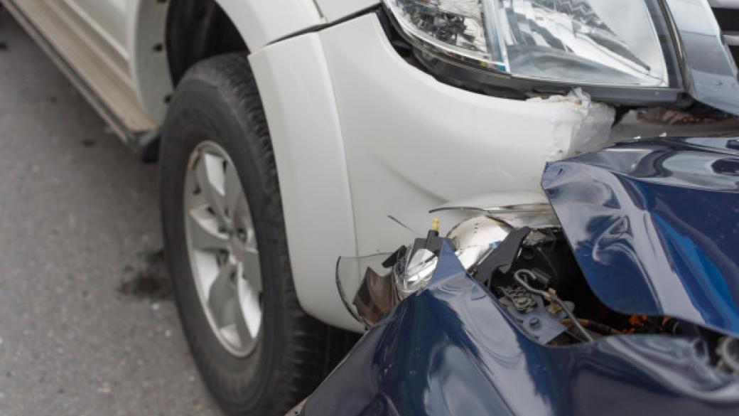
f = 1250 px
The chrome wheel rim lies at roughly 9.6 ft from the camera.
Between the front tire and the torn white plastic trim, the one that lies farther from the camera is the front tire.
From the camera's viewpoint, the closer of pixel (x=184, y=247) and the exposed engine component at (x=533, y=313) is the exposed engine component at (x=533, y=313).
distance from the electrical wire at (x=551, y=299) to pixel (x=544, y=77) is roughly 1.6 ft
